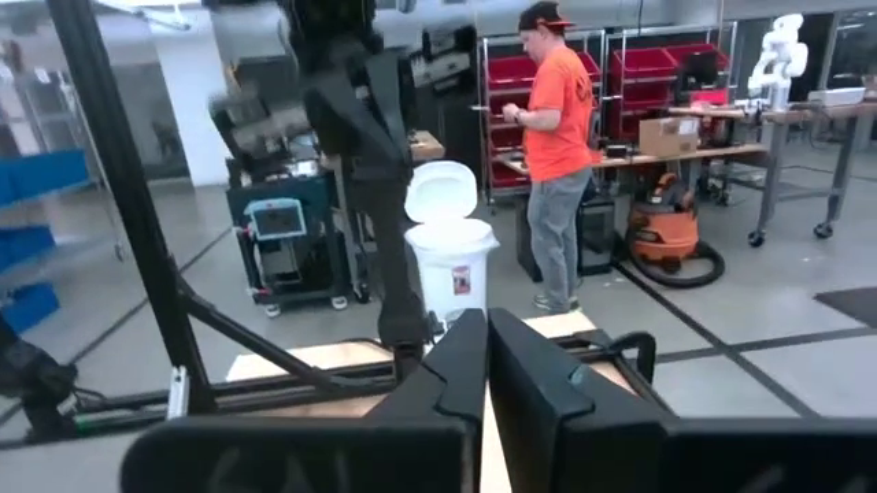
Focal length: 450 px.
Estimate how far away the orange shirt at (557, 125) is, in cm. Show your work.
Real span ≈ 60.0 cm
Edges: (556, 48), (559, 177)
Span in the image = sqrt((559 - 556)^2 + (177 - 48)^2) = 129 px
Depth = focal length * real span / span in the image = 450 * 60.0 / 129 = 209.3 cm
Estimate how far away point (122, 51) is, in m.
4.455
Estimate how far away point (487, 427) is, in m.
0.675
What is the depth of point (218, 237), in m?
4.243
